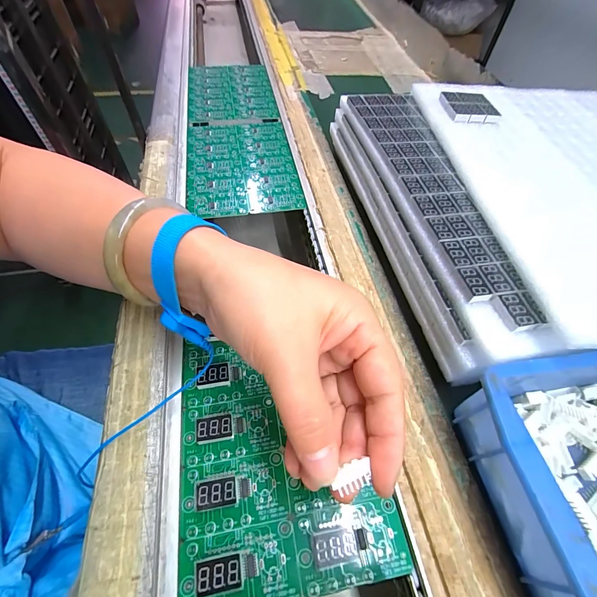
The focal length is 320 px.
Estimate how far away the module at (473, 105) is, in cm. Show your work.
Opposite edges: (442, 106), (497, 110)
True size ≈ 5.4 cm
Size in pixels = √((497 − 442)² + (110 − 106)²) = 55 px
Depth = focal length × true size ÷ size in pixels = 320 × 5.4 ÷ 55 = 31.4 cm
